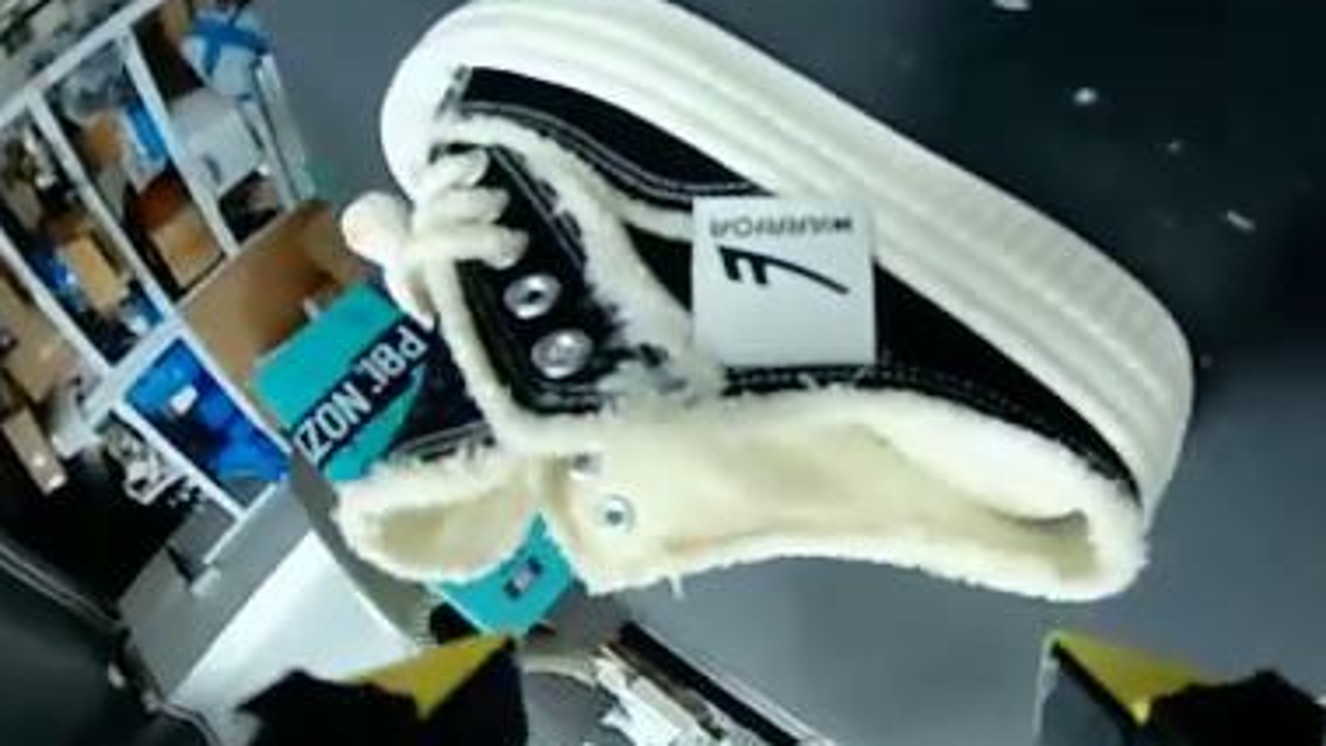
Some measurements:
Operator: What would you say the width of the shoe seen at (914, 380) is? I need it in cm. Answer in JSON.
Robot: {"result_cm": 12.9}
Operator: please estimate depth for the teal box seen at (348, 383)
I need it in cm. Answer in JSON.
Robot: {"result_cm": 52.5}
